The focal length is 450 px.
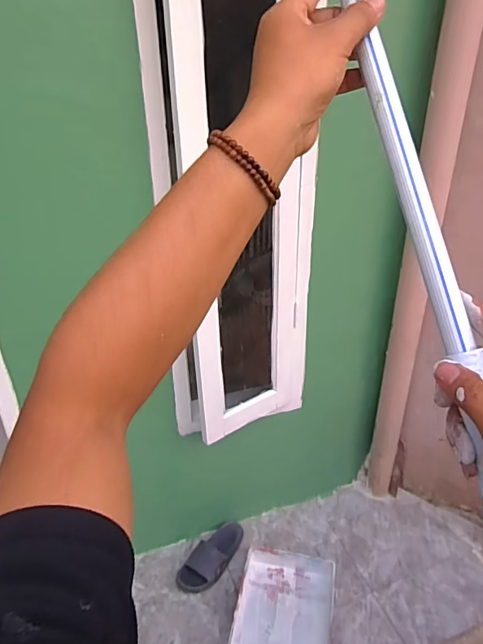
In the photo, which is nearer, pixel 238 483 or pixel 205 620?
pixel 205 620

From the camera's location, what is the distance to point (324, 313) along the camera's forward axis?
1633 millimetres

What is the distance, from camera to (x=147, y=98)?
0.95 metres

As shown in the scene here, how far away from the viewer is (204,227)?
0.978 ft

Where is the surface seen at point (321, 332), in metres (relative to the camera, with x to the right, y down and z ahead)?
(0.293, 0.040, 1.662)

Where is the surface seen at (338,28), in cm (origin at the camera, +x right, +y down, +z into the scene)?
(6.4, -19.4, 30.0)

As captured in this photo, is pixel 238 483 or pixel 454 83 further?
pixel 238 483

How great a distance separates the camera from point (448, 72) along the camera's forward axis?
106.8 cm

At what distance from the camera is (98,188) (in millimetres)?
1007

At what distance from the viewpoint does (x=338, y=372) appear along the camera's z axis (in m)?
1.67

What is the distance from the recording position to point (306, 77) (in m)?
0.30

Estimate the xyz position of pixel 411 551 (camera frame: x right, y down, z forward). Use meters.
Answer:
(0.566, 0.763, 1.510)

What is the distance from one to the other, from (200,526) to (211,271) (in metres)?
1.48

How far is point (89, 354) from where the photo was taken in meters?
0.28

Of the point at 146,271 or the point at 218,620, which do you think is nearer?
the point at 146,271

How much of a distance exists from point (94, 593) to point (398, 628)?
1.41m

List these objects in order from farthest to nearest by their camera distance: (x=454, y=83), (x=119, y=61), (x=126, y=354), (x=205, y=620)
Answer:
1. (x=205, y=620)
2. (x=454, y=83)
3. (x=119, y=61)
4. (x=126, y=354)

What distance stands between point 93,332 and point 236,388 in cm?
106.4

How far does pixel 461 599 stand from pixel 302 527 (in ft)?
1.69

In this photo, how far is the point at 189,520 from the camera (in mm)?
1573

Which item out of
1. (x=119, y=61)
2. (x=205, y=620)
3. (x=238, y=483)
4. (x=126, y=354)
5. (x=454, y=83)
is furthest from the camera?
(x=238, y=483)

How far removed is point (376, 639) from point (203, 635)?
1.606ft

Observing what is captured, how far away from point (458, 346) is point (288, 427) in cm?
144.2
